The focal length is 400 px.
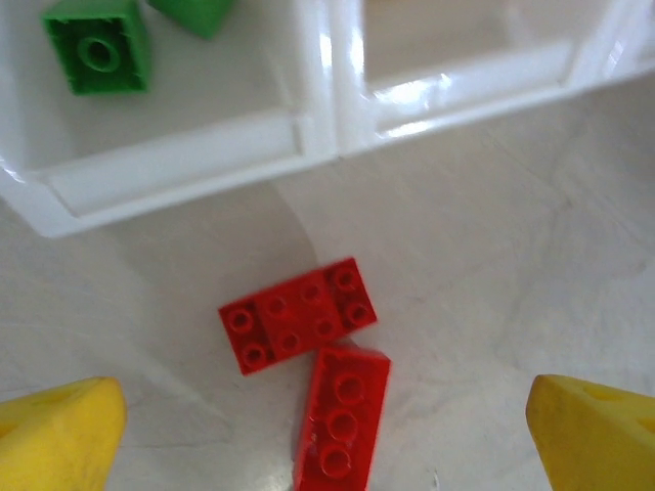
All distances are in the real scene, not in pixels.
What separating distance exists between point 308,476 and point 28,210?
0.152 meters

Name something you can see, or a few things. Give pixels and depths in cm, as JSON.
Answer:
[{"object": "green lego", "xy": [97, 49], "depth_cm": 16.5}]

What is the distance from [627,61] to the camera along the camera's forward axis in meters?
0.175

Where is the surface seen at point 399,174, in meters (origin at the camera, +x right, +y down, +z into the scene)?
(0.039, -0.036, 0.201)

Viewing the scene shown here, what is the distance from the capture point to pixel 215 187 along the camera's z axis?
160 mm

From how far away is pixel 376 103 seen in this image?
0.505 ft

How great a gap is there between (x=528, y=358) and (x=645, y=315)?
7.1 cm

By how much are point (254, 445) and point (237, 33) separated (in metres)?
0.196

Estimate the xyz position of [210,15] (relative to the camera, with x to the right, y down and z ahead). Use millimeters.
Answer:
(-48, -100, 172)

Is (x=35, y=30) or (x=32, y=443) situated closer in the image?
(x=32, y=443)

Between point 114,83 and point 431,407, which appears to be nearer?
point 114,83

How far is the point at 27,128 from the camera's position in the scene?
15.5cm

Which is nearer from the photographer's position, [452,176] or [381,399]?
[381,399]

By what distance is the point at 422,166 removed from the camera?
0.663ft

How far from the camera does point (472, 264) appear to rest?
0.204 metres

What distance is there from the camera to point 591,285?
0.212 m

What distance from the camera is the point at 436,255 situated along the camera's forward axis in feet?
0.663

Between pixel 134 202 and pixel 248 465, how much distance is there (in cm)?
13.2
